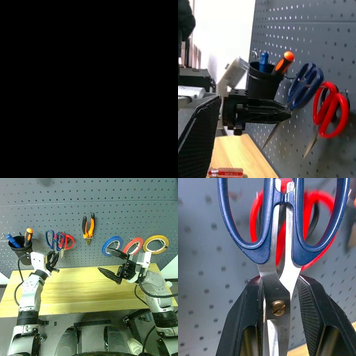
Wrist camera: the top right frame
What distance separates pixel (226, 94) from the camera?
A) 54 cm
B) 18 cm
C) 31 cm
D) 10 cm

C) 31 cm

Give me the range from the camera to pixel (268, 164).
A) 90 cm
B) 35 cm
C) 56 cm

C) 56 cm

which one closer to camera, pixel (222, 154) or pixel (322, 4)?
A) pixel (322, 4)
B) pixel (222, 154)

A) pixel (322, 4)

Depth to pixel (201, 102), please.
A) 19 cm
B) 9 cm

B) 9 cm

